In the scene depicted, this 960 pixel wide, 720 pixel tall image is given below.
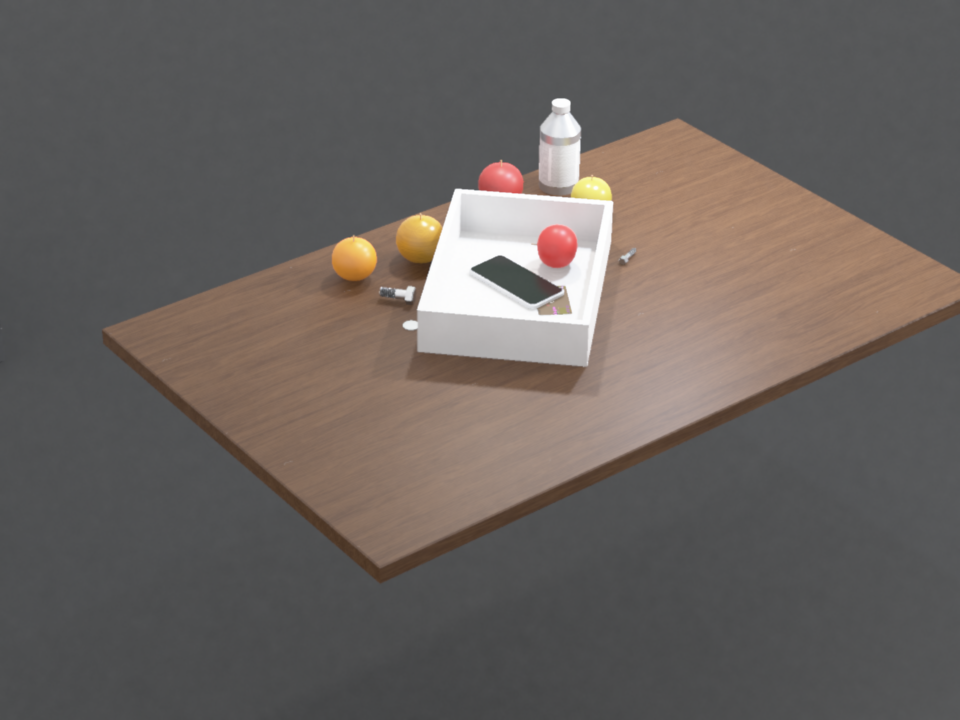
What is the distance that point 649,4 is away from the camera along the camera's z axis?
21.546ft

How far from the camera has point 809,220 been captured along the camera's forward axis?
3.803 meters

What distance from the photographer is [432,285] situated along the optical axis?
3476 mm

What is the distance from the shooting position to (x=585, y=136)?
19.273ft

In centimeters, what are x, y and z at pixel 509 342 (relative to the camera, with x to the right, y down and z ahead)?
(4.5, -2.6, 341.9)

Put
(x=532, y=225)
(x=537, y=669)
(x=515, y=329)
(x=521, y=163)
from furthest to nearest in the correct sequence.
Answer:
(x=521, y=163)
(x=537, y=669)
(x=532, y=225)
(x=515, y=329)

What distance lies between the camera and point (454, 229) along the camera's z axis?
367.6cm

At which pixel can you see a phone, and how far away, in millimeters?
[516,281], 3605 millimeters

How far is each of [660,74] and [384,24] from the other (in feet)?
2.702

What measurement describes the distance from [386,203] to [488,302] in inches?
80.12

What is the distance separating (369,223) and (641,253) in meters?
1.862

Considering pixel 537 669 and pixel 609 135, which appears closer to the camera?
pixel 537 669

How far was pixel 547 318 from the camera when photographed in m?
3.395

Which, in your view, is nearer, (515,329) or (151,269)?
(515,329)

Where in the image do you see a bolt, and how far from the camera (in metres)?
[400,294], 3.559 metres

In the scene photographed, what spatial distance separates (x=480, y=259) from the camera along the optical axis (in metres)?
3.679

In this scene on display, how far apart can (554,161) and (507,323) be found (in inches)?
20.54

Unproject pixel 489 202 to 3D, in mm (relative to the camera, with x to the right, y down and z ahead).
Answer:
(16, -259, 3718)

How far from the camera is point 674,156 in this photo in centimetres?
398.9
